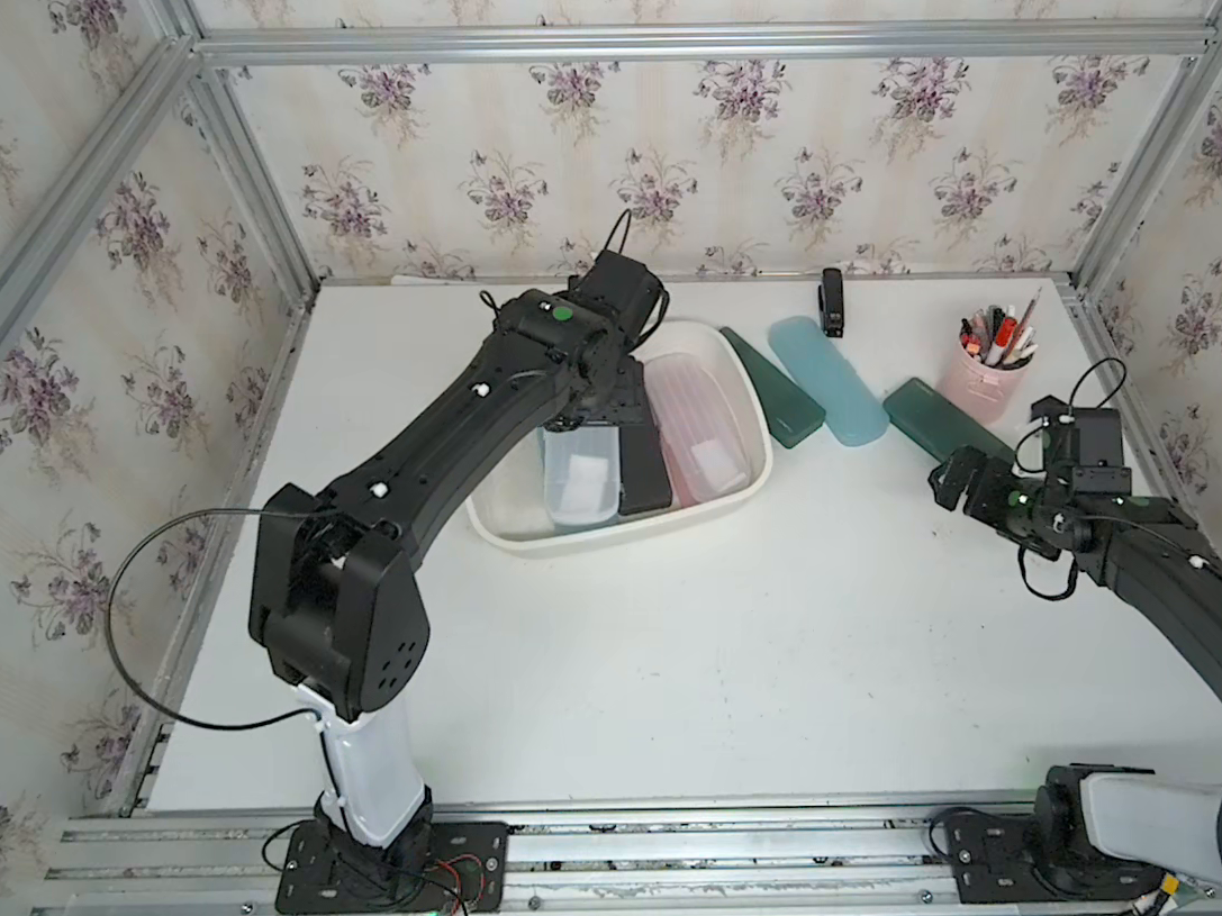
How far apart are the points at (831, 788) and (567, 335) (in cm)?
52.7
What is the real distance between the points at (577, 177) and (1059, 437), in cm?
70.9
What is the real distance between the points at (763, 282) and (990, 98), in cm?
40.1
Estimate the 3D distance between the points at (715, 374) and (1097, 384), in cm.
52.9
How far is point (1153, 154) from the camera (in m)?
1.08
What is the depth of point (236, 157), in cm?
105.3
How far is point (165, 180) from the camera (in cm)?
91.6
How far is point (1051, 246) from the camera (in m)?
1.25
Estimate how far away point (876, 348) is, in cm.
116.9
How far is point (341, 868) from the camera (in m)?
0.68
